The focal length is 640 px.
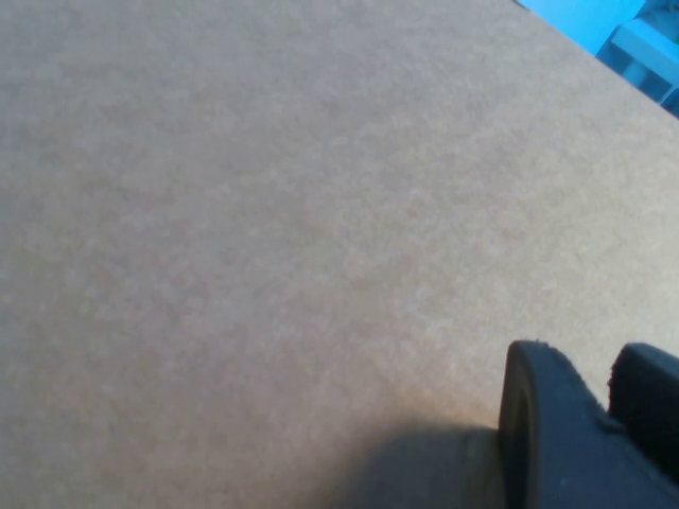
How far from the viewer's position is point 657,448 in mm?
99

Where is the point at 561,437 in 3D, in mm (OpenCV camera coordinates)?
(26, 20, 75)

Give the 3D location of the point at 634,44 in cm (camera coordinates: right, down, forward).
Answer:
(49.0, -35.5, 105.2)

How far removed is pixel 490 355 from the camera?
0.382 ft

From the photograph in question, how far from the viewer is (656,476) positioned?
0.062m

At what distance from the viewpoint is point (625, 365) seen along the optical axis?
11.1 centimetres

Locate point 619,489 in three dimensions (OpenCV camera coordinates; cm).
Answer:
(2.5, 2.0, 5.7)

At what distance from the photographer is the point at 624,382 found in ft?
0.361

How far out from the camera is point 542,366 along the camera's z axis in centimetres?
9.9

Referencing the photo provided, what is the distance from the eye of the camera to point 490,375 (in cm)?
11.4

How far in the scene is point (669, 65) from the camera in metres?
1.040

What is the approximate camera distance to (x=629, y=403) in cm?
10.8
